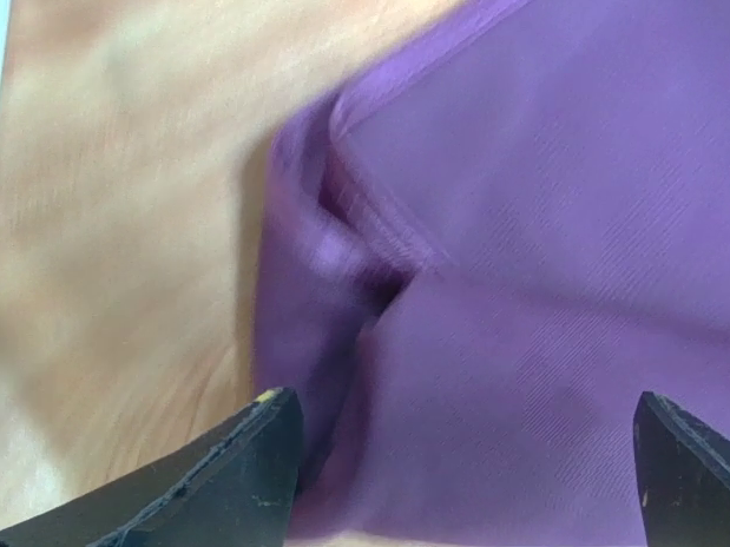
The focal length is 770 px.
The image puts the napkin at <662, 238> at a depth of 7.8 inches.
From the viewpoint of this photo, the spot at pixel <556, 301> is 7.4 inches away.
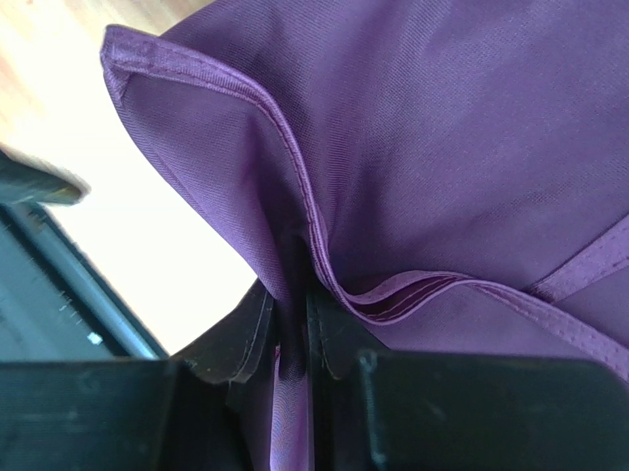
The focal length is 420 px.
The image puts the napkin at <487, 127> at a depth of 4.4 inches.
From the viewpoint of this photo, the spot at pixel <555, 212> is 4.5 inches away.
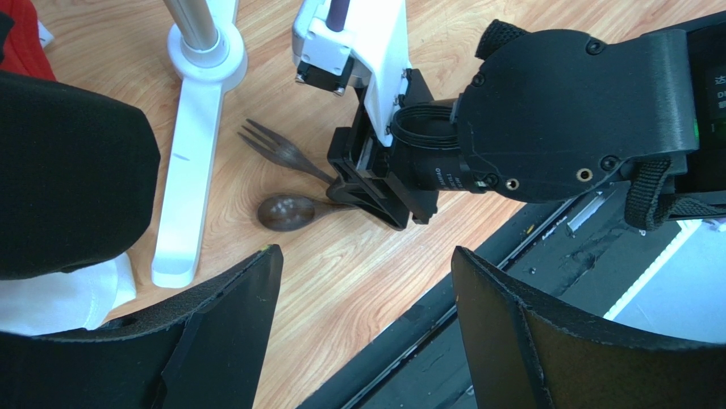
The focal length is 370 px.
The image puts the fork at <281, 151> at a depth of 12.7 inches.
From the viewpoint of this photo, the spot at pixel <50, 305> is 6.9 inches away.
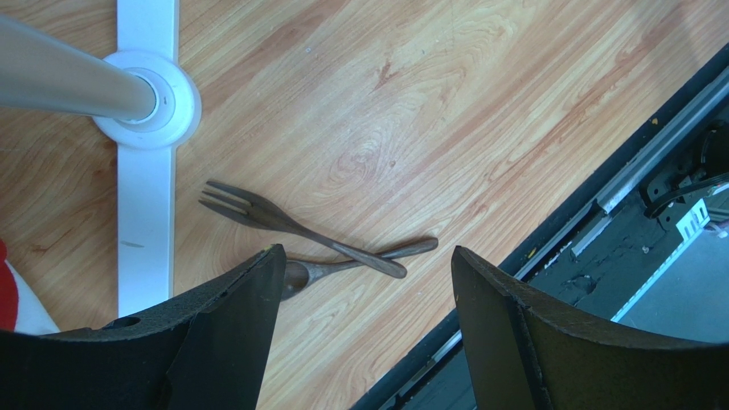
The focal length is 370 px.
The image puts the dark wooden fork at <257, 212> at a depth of 10.5 inches.
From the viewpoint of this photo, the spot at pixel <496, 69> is 12.3 inches away.
